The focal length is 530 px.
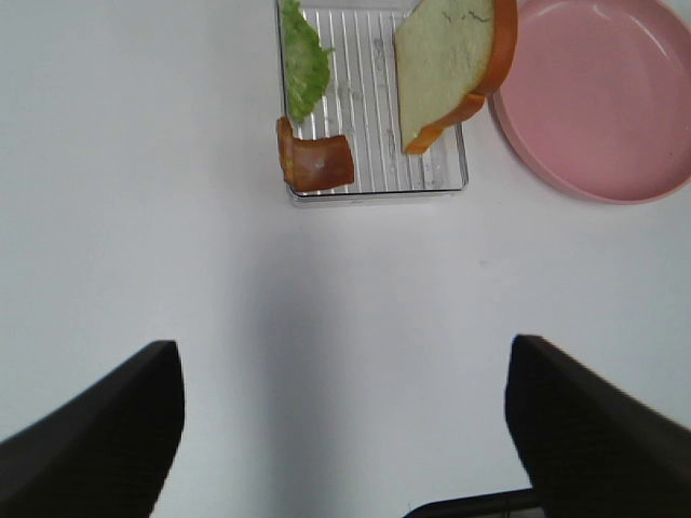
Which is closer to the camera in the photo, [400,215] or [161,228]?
[161,228]

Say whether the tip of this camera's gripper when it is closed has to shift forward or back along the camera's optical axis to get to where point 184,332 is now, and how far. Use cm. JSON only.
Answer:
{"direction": "forward", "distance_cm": 25.6}

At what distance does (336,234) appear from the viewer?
412 millimetres

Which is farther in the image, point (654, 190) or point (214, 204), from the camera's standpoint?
point (654, 190)

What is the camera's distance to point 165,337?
374 mm

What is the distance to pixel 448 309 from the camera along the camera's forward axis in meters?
0.42

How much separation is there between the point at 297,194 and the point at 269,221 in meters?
0.03

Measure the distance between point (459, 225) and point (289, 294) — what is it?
0.15m

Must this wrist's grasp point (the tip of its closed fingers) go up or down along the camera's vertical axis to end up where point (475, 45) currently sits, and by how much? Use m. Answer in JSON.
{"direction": "up", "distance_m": 0.152}

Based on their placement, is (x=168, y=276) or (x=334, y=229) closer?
(x=168, y=276)

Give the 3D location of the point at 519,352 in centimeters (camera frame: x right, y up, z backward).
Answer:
(3.7, -2.5, -11.3)

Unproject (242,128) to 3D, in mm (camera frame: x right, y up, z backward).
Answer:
(-79, 83, -416)

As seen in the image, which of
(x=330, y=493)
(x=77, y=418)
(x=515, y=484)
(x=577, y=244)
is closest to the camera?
(x=77, y=418)

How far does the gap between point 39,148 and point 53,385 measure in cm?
16.6

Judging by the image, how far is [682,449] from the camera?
7.4 centimetres

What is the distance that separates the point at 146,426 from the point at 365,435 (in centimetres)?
31.4

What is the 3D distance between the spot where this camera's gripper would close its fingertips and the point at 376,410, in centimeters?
29.1

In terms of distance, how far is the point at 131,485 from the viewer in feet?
0.31

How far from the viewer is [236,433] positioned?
0.37 meters

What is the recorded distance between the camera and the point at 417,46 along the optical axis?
1.373ft

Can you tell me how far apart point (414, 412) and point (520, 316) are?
0.12 metres

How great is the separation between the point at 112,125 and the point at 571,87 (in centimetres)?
38.4

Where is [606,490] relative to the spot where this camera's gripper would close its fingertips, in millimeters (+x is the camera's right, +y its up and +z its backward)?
(40, -7, 39)

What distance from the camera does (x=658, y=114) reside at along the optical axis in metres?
0.48

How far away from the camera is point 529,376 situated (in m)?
0.11

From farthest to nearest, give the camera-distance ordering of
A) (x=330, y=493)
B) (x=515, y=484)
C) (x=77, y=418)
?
(x=515, y=484)
(x=330, y=493)
(x=77, y=418)

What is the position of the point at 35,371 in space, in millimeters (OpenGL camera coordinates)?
(-203, -90, -355)
